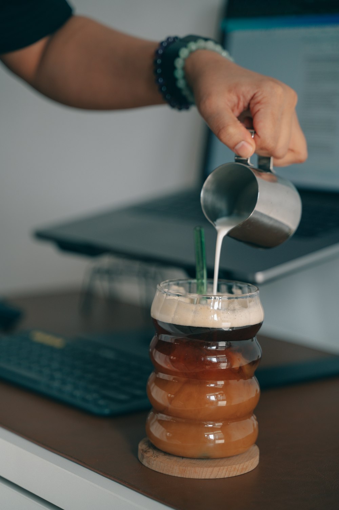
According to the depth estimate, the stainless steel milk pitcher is 60cm from the camera.
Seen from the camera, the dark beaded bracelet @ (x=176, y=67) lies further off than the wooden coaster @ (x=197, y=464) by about 15cm.
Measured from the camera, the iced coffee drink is 56cm away.
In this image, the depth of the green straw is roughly 59cm.
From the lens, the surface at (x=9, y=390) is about 70cm away.
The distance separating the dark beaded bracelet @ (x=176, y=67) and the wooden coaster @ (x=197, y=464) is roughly 32cm.
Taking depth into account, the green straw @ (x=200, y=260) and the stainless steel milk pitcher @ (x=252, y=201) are 5cm apart.
